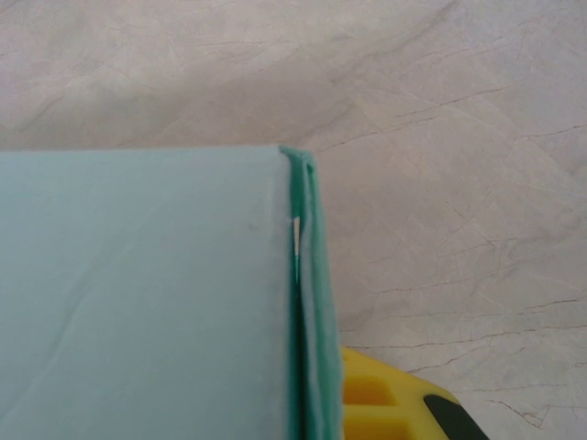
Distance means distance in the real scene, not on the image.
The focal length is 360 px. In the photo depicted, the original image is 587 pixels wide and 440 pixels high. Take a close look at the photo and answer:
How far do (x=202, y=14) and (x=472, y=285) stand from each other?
25.7 cm

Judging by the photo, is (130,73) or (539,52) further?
(130,73)

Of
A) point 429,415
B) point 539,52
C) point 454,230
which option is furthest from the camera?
point 539,52

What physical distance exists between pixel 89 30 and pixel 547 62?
321mm

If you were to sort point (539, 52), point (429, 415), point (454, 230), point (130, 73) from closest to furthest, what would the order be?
point (429, 415) → point (454, 230) → point (539, 52) → point (130, 73)

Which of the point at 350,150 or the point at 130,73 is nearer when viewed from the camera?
the point at 350,150

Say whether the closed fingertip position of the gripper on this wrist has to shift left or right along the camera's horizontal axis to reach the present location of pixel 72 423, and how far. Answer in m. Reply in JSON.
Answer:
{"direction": "left", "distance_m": 0.073}

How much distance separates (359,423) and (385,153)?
0.17 meters

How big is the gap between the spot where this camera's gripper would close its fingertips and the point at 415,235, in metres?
0.12

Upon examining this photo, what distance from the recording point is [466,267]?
17.6 cm

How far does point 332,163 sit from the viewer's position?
0.680 ft

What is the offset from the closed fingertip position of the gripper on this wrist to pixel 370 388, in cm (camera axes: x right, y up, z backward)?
(1.4, 0.2, 2.3)

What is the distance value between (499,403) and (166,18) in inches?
12.57

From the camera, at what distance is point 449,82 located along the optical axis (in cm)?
20.9

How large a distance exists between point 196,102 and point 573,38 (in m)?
0.23

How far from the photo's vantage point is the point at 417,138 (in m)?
0.20

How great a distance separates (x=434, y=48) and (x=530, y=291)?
14.9cm

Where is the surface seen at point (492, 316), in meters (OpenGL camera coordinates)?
(0.095, -0.045, -0.167)

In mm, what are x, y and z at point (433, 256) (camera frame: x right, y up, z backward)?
(73, -18, -181)

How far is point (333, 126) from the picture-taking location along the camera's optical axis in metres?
0.21

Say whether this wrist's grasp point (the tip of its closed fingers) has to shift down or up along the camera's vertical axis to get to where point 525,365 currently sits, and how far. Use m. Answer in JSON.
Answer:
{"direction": "down", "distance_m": 0.029}

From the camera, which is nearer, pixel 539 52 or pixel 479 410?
pixel 479 410

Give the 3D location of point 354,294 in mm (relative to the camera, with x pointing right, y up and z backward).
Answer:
(33, -37, -183)

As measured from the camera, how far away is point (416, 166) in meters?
0.20

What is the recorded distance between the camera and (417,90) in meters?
0.21

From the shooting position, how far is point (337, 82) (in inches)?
8.80

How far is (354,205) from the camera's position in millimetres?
197
